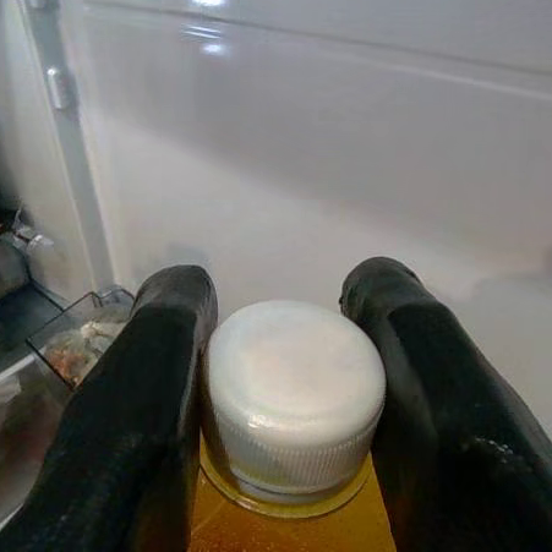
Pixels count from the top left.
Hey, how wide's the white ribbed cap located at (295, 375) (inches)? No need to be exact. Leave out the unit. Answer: 1
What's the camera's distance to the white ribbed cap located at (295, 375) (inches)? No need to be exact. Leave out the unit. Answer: 3
